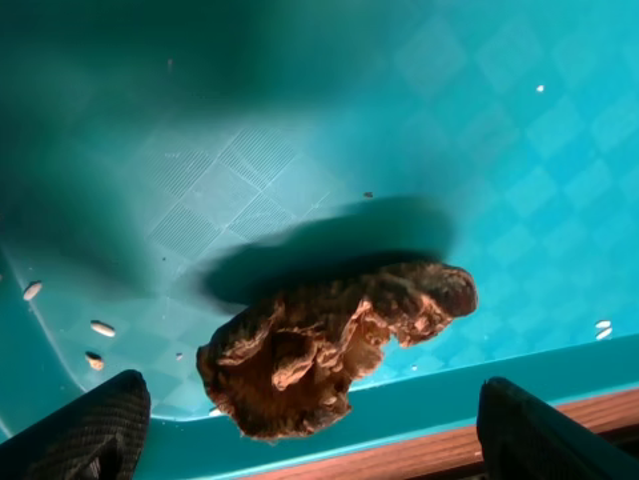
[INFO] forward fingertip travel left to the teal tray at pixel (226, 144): 1.7 centimetres
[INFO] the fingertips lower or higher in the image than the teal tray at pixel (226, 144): Lower
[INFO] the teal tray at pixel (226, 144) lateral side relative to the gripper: Left
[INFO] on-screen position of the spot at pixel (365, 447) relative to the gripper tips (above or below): Below
